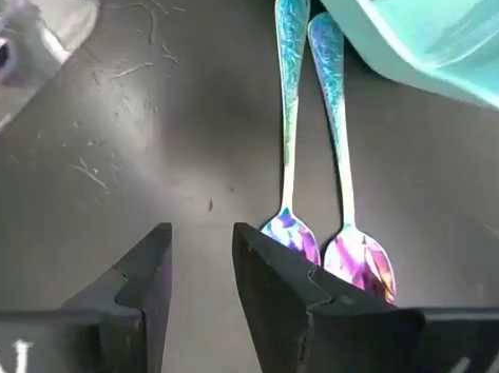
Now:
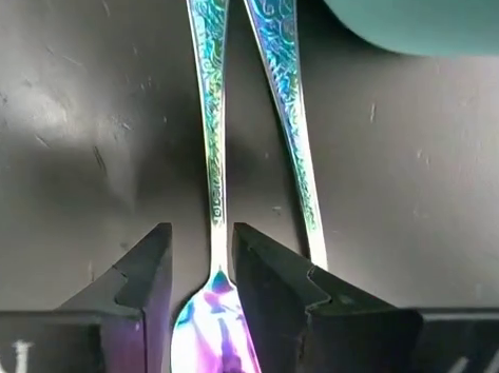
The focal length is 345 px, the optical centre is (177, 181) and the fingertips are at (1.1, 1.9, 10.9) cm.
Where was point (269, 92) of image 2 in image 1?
[324, 103]
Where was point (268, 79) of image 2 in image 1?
[323, 95]
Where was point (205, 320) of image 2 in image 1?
[278, 231]
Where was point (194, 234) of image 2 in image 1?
[271, 175]
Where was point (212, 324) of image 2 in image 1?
[283, 232]
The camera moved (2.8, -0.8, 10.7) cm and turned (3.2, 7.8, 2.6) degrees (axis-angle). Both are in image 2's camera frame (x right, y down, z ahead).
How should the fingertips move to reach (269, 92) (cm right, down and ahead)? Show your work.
Same point in image 1: (324, 103)
Lens distortion: small
Without the rotation = (324, 103) rotated by (-3.2, -7.8, -2.6) degrees = (267, 121)
Disparity in y = 121 − 92 = 29 px
Pixels from centre = 121 − 181 = -60 px
Depth = (focal length × move down − pixels from centre × move ahead) ÷ disparity = (345 × (-0.8) − (-60) × 10.7) ÷ 29 = (-276 − (-642)) ÷ 29 = 366 ÷ 29 = 12.6 cm
Right of the camera = (x − centre x) × depth ÷ focal length = (269 − 177) × 12.6 ÷ 345 = 3.4 cm
Down from the camera = (y − centre y) × depth ÷ focal length = (92 − 181) × 12.6 ÷ 345 = -3.3 cm
From the fingertips = (right, down, depth) − fingertips = (3.4, -3.3, 12.6) − (1.1, 1.9, 10.9) = (2.3, -5.2, 1.7) cm
If I closed now, would that point be between the fingertips? no
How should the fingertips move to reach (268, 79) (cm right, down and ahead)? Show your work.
Same point in image 1: (323, 95)
Lens distortion: small
Without the rotation = (323, 95) rotated by (-3.2, -7.8, -2.6) degrees = (266, 113)
Disparity in y = 113 − 79 = 34 px
Pixels from centre = 113 − 181 = -68 px
Depth = (focal length × move down − pixels from centre × move ahead) ÷ disparity = (345 × (-0.8) − (-68) × 10.7) ÷ 34 = (-276 − (-727.6)) ÷ 34 = 451.6 ÷ 34 = 13.3 cm
Right of the camera = (x − centre x) × depth ÷ focal length = (268 − 177) × 13.3 ÷ 345 = 3.5 cm
Down from the camera = (y − centre y) × depth ÷ focal length = (79 − 181) × 13.3 ÷ 345 = -3.9 cm
From the fingertips = (right, down, depth) − fingertips = (3.5, -3.9, 13.3) − (1.1, 1.9, 10.9) = (2.4, -5.8, 2.4) cm
If I closed now, would that point be between the fingertips? no
